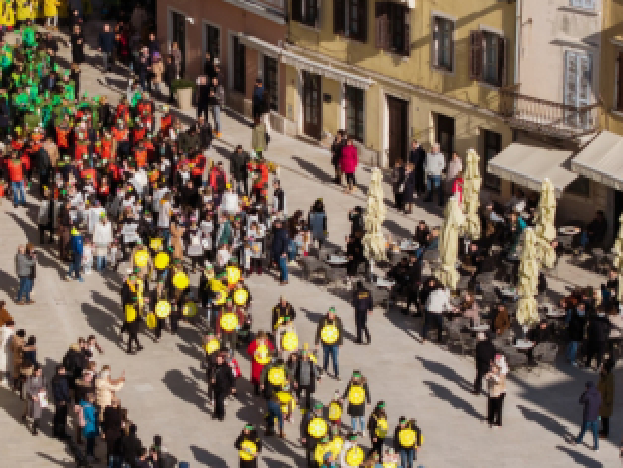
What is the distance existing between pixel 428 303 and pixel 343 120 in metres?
16.8

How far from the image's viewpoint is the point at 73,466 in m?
48.1

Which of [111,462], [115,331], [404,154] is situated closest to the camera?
[111,462]

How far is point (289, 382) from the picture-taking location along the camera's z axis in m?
49.6

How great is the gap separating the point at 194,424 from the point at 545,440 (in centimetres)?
780

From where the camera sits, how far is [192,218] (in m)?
59.8

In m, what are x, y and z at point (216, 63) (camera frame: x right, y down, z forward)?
(-3.18, -5.72, 75.29)

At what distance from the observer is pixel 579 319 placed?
53278 millimetres

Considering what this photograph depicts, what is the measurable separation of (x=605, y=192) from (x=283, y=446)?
16.7 metres

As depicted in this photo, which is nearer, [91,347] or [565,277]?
[91,347]

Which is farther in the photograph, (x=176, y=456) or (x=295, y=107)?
(x=295, y=107)

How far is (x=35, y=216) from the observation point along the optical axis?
63437mm

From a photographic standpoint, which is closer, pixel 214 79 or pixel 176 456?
pixel 176 456

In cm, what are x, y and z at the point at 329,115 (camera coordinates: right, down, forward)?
(57, -372, 7075)

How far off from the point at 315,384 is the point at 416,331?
5828mm

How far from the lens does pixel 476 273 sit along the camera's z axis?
2273 inches

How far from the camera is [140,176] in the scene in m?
62.5

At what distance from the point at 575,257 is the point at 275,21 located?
15702 millimetres

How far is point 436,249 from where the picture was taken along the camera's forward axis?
60.1m

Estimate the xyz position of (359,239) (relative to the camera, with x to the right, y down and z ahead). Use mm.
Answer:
(1262, 132, 58557)

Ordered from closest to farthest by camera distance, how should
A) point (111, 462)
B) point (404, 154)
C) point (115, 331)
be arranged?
point (111, 462)
point (115, 331)
point (404, 154)

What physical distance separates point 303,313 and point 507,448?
9.01 m

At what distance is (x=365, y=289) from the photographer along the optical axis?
2170 inches
